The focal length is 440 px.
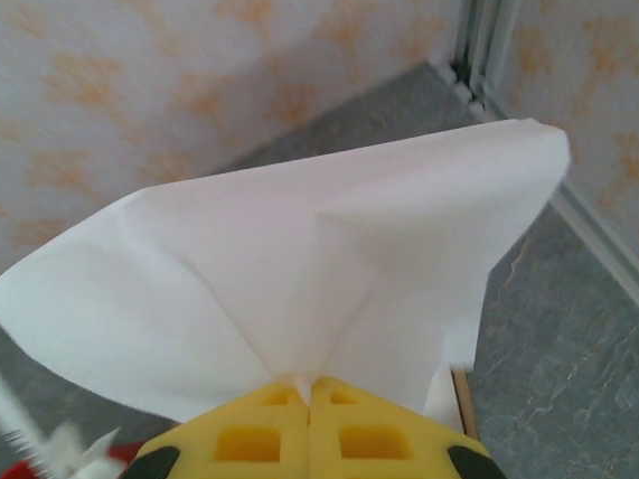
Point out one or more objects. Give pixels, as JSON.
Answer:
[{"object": "white napkin", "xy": [307, 259]}]

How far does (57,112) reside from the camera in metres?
0.336

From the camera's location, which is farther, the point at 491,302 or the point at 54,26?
the point at 491,302

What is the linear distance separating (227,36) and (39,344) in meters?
0.290

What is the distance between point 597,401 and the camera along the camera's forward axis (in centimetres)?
32.7

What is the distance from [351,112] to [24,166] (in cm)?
31.1

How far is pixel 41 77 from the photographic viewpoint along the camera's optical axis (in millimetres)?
308

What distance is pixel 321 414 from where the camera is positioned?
7.3cm

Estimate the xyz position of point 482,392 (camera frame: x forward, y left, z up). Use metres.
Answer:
(0.342, -0.127, -0.119)

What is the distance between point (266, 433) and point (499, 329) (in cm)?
32.8

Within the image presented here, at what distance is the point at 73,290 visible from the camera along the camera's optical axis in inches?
5.27

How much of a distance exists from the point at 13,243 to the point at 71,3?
263 mm

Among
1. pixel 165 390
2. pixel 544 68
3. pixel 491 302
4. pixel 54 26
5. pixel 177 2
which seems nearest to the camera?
pixel 165 390

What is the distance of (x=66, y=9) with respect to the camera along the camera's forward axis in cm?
27.9

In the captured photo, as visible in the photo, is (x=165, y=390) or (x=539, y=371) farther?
(x=539, y=371)

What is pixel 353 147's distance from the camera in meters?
0.447

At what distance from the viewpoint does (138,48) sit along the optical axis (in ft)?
1.057

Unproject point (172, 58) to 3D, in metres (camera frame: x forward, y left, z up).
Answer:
(0.341, 0.117, 0.144)
